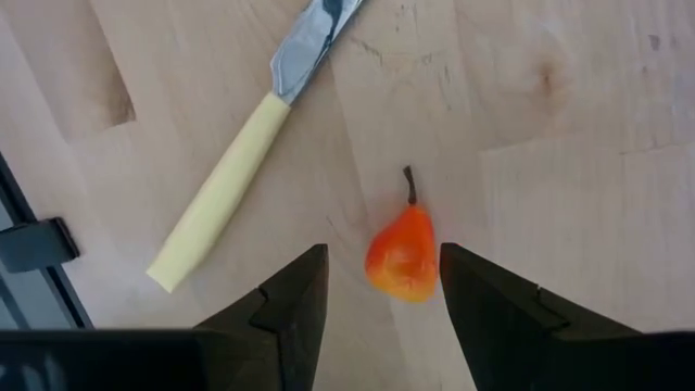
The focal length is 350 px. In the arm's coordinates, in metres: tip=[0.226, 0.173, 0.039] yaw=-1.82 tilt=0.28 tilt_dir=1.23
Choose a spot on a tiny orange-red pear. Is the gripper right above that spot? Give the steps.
Tiny orange-red pear: at (404, 252)
Spot straight below the gripper: (397, 221)
Error right in the image ≈ 0.004 m
Error up in the image ≈ -0.008 m
Image right, in the arm's axes = (cos(yaw), sin(yaw)) = (cos(-1.82), sin(-1.82)) = (-0.247, -0.969)
Image up, in the arm's axes = (-sin(yaw), cos(yaw)) = (0.969, -0.247)
Move = error right × image right + error up × image up = 0.004 × (-0.247, -0.969) + (-0.008) × (0.969, -0.247) = (-0.009, -0.002) m
New position = tip + move = (0.226, 0.173) + (-0.009, -0.002) = (0.217, 0.171) m
Length of the move = √((-0.009)² + (-0.002)²) = 0.009 m
Lined up (within 0.02 m)? 0.009 < 0.02, so yes
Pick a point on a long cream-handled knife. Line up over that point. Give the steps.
Long cream-handled knife: at (249, 147)
Spot straight below the gripper: (397, 221)
Error right in the image ≈ -0.061 m
Error up in the image ≈ 0.026 m
Image right, in the arm's axes = (cos(yaw), sin(yaw)) = (cos(-1.82), sin(-1.82)) = (-0.247, -0.969)
Image up, in the arm's axes = (-sin(yaw), cos(yaw)) = (0.969, -0.247)
Move = error right × image right + error up × image up = -0.061 × (-0.247, -0.969) + 0.026 × (0.969, -0.247) = (0.040, 0.053) m
New position = tip + move = (0.226, 0.173) + (0.040, 0.053) = (0.266, 0.226) m
Length of the move = √(0.040² + 0.053²) = 0.066 m
Lined up to begin with (within 0.02 m)? 0.066 ≥ 0.02, so no
